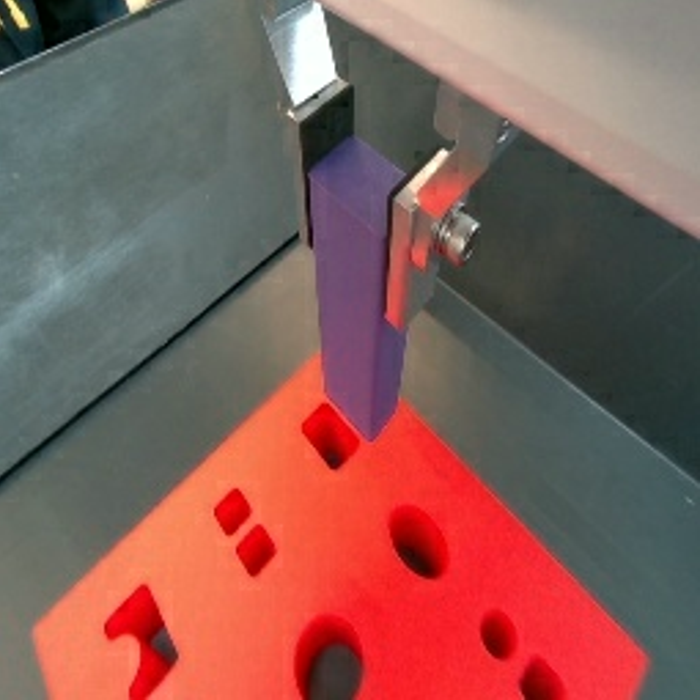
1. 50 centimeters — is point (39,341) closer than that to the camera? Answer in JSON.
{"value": true}
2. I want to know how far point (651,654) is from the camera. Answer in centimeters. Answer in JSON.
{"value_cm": 25.4}
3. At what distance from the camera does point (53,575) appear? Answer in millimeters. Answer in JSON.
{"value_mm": 287}
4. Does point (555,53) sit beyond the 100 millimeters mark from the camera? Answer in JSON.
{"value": false}
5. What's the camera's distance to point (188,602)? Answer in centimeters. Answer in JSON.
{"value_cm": 23.0}
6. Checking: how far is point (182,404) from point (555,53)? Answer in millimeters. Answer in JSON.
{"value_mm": 342}
